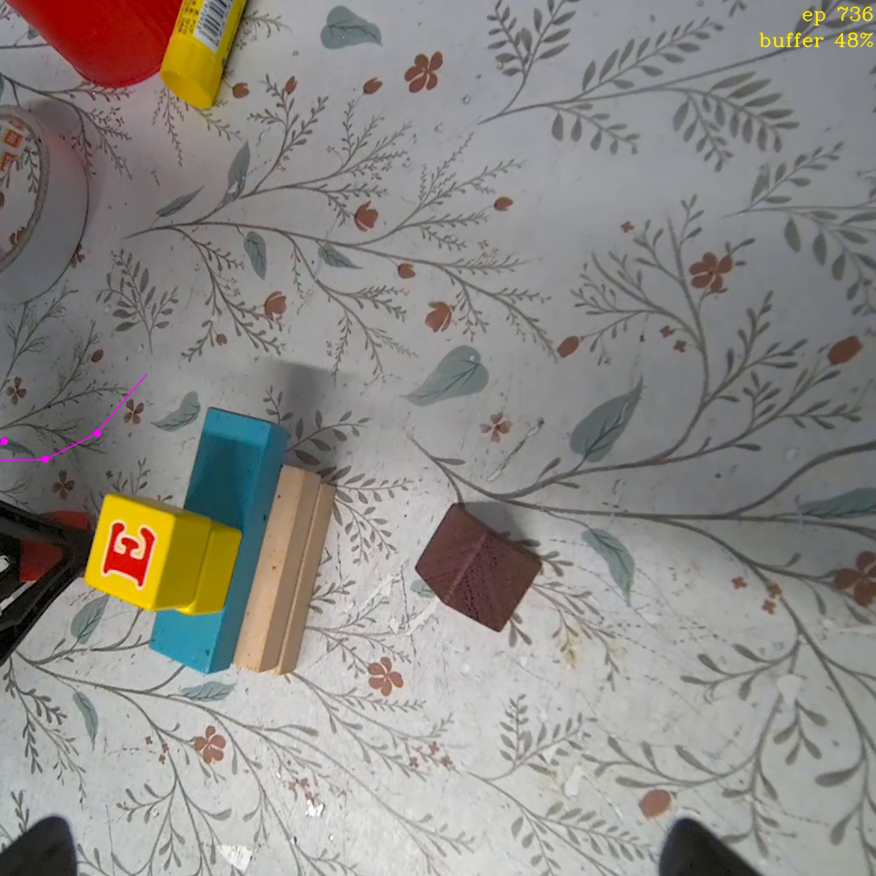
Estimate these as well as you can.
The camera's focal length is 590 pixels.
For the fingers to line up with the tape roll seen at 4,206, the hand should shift 203 mm to the left.
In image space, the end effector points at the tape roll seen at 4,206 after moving up.
